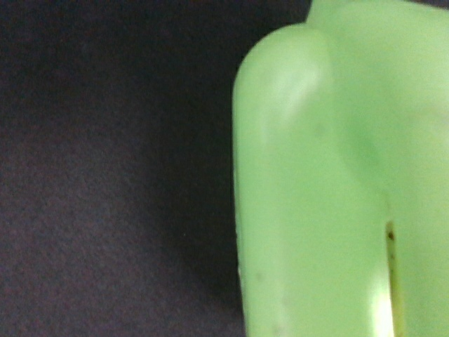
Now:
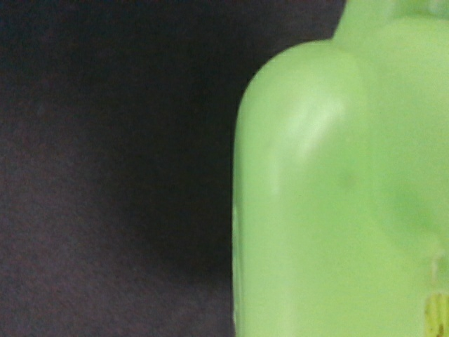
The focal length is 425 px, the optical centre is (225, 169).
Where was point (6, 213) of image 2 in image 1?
[41, 163]
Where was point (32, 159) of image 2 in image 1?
[73, 104]
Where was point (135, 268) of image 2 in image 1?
[182, 233]
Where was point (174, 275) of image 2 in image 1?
[226, 243]
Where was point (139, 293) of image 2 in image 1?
[186, 261]
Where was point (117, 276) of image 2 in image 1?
[162, 241]
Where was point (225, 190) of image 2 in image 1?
hidden
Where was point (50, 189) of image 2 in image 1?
[92, 139]
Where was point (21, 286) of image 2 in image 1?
[53, 247]
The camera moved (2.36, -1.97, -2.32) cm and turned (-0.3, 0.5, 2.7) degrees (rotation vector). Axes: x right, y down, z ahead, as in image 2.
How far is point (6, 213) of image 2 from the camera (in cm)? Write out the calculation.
Match in image 1: (41, 163)
Lens distortion: small
Corrected for the turn = (41, 163) rotated by (0.3, -0.5, -2.7) degrees = (36, 170)
Disparity in y = 170 - 213 = -43 px
Pixels from centre = 170 - 169 = 1 px
Depth = (focal length × move down - pixels from centre × move ahead) / disparity = (425 × (-1.97) - 1 × (-2.32)) / (-43) = (-837.25 - (-2.32)) / (-43) = -834.93 / (-43) = 19.4 cm
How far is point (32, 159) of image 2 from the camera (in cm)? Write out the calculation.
Match in image 1: (73, 104)
Lens distortion: small
Corrected for the turn = (73, 104) rotated by (0.3, -0.5, -2.7) degrees = (66, 109)
Disparity in y = 109 - 159 = -50 px
Pixels from centre = 109 - 169 = -60 px
Depth = (focal length × move down - pixels from centre × move ahead) / disparity = (425 × (-1.97) - (-60) × (-2.32)) / (-50) = (-837.25 - 139.2) / (-50) = -976.45 / (-50) = 19.5 cm
